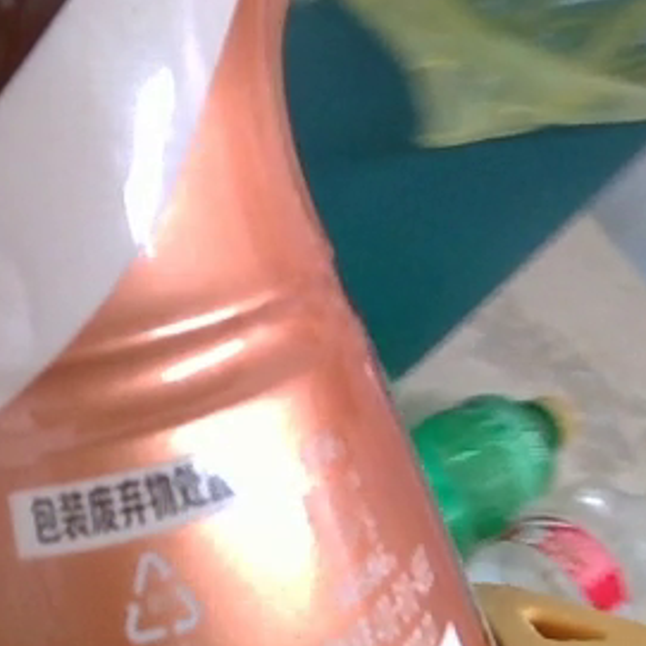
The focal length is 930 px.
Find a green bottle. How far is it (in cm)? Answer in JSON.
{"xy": [489, 449], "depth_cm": 41.6}
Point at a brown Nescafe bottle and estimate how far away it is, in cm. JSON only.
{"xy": [144, 616], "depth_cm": 5.2}
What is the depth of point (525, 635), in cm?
7.6
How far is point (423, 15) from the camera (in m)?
0.31
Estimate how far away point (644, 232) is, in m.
0.80
